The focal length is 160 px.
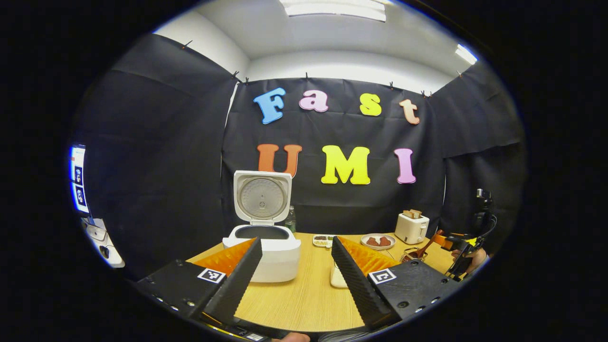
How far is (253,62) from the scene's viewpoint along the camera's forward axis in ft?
3.860

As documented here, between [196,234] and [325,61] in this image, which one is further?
[325,61]

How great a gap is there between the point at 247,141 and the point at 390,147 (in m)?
1.026

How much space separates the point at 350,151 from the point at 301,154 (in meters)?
0.330

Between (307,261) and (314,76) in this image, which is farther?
(314,76)

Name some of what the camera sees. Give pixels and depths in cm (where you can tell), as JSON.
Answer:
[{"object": "holder", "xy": [414, 255]}, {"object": "white rice cooker", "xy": [265, 256]}, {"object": "white dish", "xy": [338, 277], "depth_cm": 34.4}]

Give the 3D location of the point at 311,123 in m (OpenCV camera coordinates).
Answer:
(0.059, -0.401, 1.015)

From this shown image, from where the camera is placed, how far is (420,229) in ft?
1.702

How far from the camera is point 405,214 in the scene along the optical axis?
2.175 ft

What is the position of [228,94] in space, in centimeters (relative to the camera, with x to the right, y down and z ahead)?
(-61.7, -73.2, 97.6)

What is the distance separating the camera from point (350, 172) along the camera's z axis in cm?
96.9

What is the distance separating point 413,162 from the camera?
87.1cm

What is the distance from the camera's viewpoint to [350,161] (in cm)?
97.1

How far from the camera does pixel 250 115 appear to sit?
1050 mm

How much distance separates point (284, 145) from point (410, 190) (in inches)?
37.84

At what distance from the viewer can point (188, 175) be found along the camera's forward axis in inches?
29.21

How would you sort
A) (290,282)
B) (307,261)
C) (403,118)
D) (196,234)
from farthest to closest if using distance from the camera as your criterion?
(403,118)
(196,234)
(307,261)
(290,282)

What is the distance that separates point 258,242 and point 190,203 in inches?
35.51
